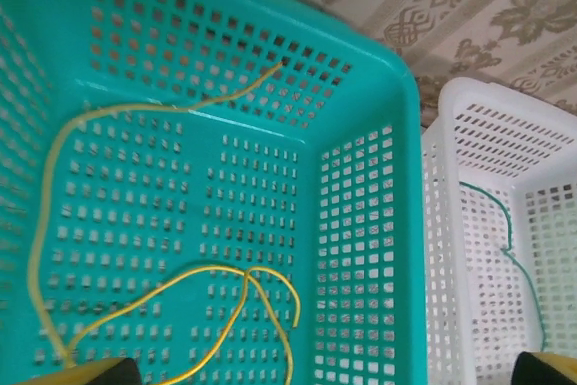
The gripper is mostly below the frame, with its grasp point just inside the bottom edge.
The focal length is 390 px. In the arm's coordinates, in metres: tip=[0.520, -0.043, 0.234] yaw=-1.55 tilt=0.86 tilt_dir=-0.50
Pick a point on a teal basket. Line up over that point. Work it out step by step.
Teal basket: at (292, 177)
Where the gripper would land: (176, 349)
Offset right in the picture ≈ 0.084 m
Offset up in the picture ≈ 0.141 m
Picture right, in the arm's axes = (cos(yaw), sin(yaw)) = (cos(-1.55), sin(-1.55)) = (0.021, -1.000)
Picture up, in the arm's axes = (-sin(yaw), cos(yaw)) = (1.000, 0.021)
Move = offset right * picture right + offset up * picture up = 0.084 * (0.021, -1.000) + 0.141 * (1.000, 0.021) = (0.143, -0.081) m
Goal = tip + move = (0.520, -0.043) + (0.143, -0.081) = (0.663, -0.124) m
Distance to move = sqrt(0.143^2 + (-0.081)^2) = 0.164 m
Already lined up (within 0.02 m)? 0.164 >= 0.02, so no
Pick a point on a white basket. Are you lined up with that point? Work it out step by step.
White basket: at (499, 140)
Where the gripper would land: (176, 349)
Offset right in the picture ≈ 0.289 m
Offset up in the picture ≈ 0.200 m
Picture right, in the arm's axes = (cos(yaw), sin(yaw)) = (cos(-1.55), sin(-1.55)) = (0.021, -1.000)
Picture up, in the arm's axes = (-sin(yaw), cos(yaw)) = (1.000, 0.021)
Move = offset right * picture right + offset up * picture up = 0.289 * (0.021, -1.000) + 0.200 * (1.000, 0.021) = (0.206, -0.285) m
Goal = tip + move = (0.520, -0.043) + (0.206, -0.285) = (0.726, -0.328) m
Distance to move = sqrt(0.206^2 + (-0.285)^2) = 0.352 m
Lined up (within 0.02 m)? 0.352 >= 0.02, so no
